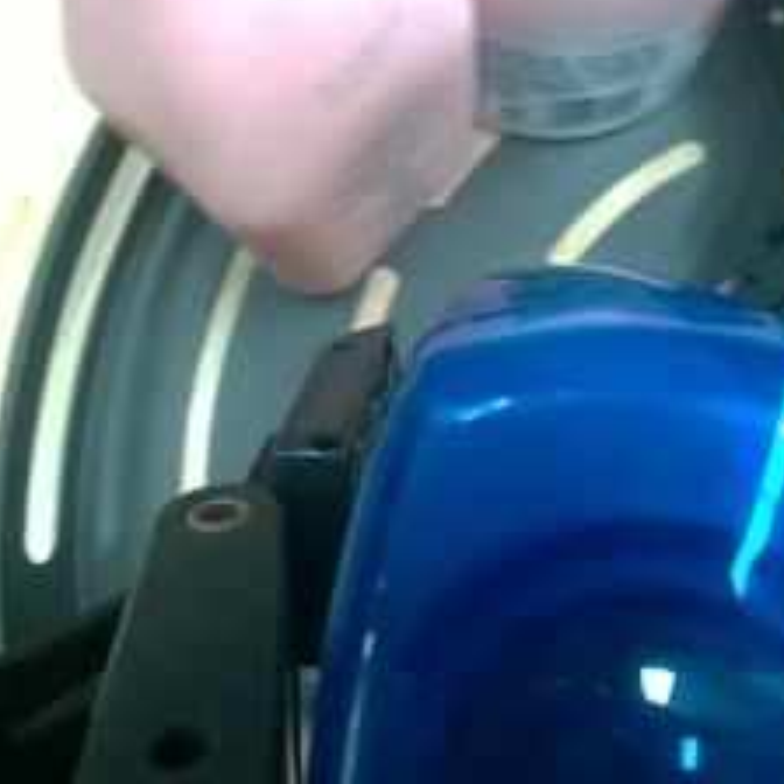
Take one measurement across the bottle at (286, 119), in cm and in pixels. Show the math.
True span ≈ 7.7 cm
Opposite edges: (106, 119), (470, 119)
Span in the image = 470 - 106 = 364 px
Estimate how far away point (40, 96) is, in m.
0.225
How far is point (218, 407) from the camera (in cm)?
20.9
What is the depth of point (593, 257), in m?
0.212
